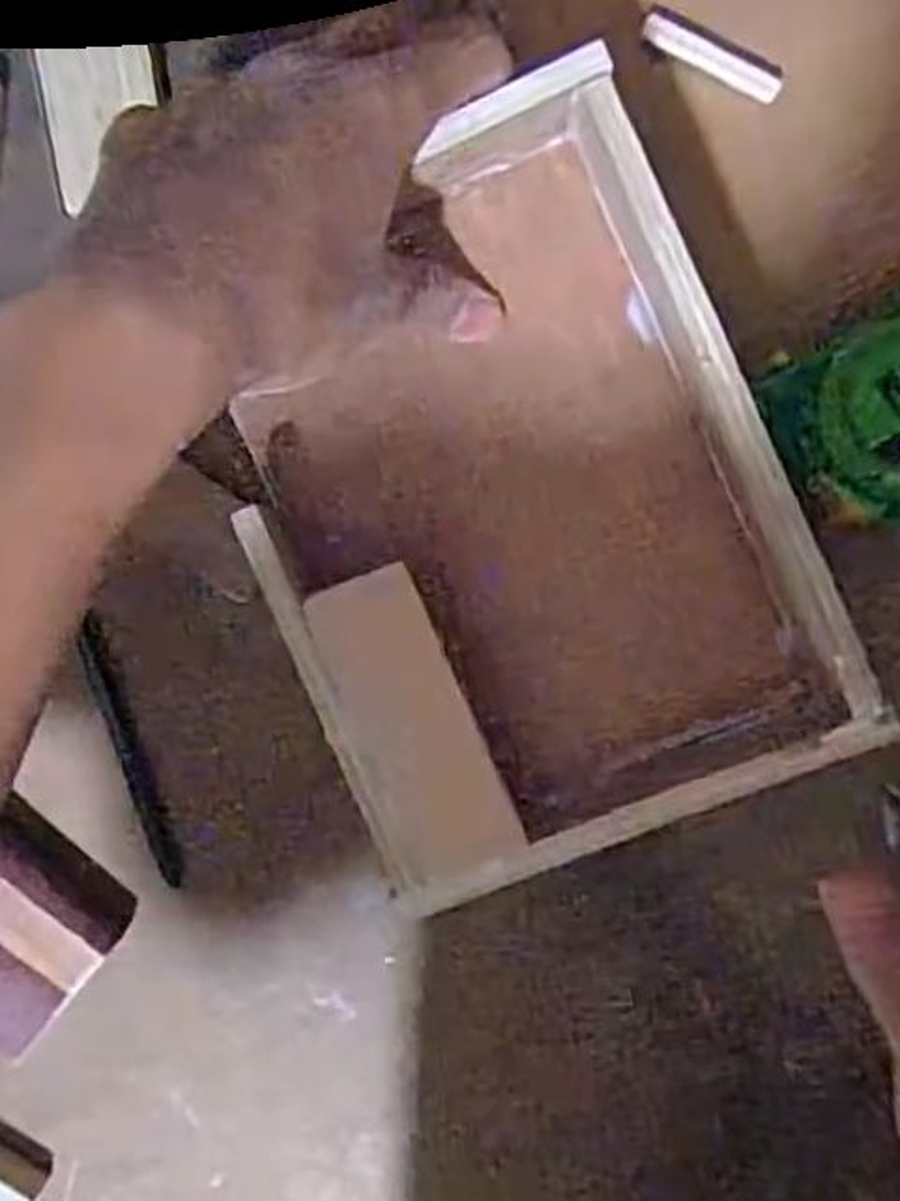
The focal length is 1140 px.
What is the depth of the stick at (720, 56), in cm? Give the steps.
Edges: (643, 19), (781, 91)
Actual span ≈ 5.2 cm
Apparent span = sqrt((781 - 643)^2 + (91 - 19)^2) = 156 px
Depth = focal length * actual span / apparent span = 1140 * 5.2 / 156 = 38.0 cm
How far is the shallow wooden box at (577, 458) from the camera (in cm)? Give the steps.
Edges: (434, 126), (727, 807)
Actual span ≈ 21.6 cm
Apparent span = sqrt((727 - 434)^2 + (807 - 126)^2) = 741 px
Depth = focal length * actual span / apparent span = 1140 * 21.6 / 741 = 33.2 cm
